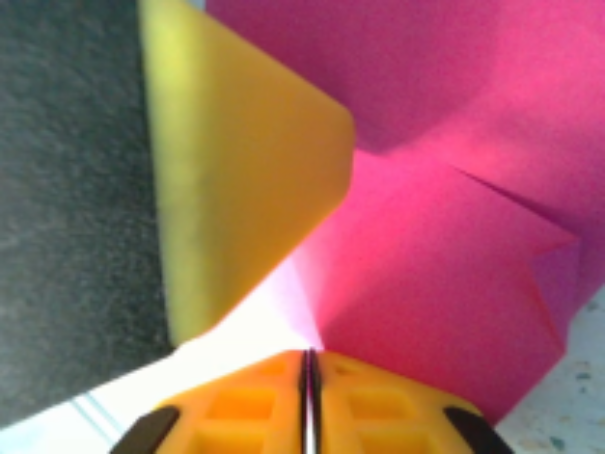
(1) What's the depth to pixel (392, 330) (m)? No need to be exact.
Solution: 0.08 m
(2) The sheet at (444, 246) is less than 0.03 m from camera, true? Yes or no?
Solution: no
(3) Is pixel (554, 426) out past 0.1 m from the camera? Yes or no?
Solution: no
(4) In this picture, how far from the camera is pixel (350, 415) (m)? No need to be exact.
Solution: 0.06 m
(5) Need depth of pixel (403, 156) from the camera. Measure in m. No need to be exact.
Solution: 0.07 m
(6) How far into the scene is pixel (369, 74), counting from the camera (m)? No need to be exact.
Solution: 0.07 m
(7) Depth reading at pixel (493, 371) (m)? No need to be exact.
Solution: 0.07 m
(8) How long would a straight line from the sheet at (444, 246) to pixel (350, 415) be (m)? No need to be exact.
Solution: 0.03 m
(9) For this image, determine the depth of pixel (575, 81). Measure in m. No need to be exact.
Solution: 0.05 m
